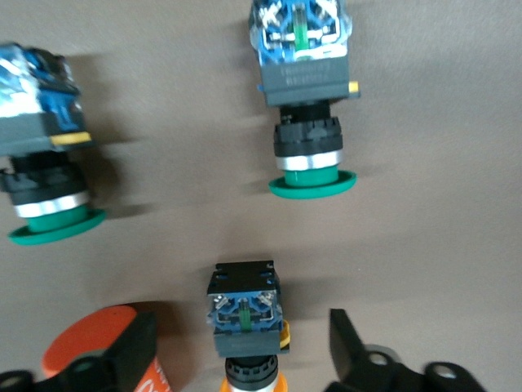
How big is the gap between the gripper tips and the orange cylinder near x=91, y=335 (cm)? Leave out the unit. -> 8
